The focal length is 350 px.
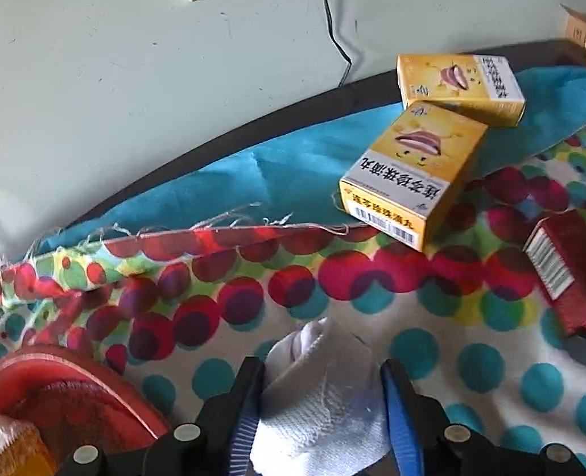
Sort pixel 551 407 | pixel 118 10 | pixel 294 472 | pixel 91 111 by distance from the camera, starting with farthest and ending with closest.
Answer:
1. pixel 91 111
2. pixel 118 10
3. pixel 551 407
4. pixel 294 472

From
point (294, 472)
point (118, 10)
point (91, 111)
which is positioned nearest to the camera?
point (294, 472)

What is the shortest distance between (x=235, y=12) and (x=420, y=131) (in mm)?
162

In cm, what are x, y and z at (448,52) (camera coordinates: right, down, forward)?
(14.9, -19.1, 28.9)

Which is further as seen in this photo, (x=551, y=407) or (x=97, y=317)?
(x=97, y=317)

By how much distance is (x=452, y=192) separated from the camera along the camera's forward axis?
0.557ft

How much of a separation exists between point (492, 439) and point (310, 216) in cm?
15.5

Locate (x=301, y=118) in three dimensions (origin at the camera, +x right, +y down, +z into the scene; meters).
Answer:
(0.006, -0.098, 0.274)

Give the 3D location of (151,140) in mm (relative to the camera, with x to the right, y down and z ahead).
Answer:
(-122, -85, 275)

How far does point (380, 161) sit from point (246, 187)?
0.316 ft

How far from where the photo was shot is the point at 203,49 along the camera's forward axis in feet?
0.77

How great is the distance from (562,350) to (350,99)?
9.48 inches

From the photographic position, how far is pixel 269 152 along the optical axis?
9.49 inches

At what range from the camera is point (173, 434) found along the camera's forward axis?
0.227ft

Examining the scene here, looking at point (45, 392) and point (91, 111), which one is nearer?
point (45, 392)

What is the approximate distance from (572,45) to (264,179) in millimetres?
413

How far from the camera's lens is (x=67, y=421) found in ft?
0.57

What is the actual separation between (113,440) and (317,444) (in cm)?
14.8

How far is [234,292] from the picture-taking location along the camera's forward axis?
7.63 inches

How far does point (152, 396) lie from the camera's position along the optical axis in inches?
6.41

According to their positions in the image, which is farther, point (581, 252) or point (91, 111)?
point (91, 111)

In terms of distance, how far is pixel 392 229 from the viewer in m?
0.18

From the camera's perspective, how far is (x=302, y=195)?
22.0 centimetres
